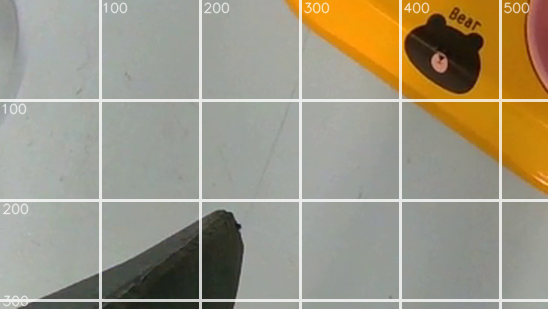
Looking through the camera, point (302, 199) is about 436 mm away.
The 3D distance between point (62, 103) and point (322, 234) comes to 213 mm.
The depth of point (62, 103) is 499 mm.
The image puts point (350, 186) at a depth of 427 mm.
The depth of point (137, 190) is 472 mm.
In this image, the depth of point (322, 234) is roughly 428 mm.
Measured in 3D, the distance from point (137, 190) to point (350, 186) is 149 mm.
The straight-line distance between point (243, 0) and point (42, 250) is 222 mm.
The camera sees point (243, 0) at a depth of 469 mm.
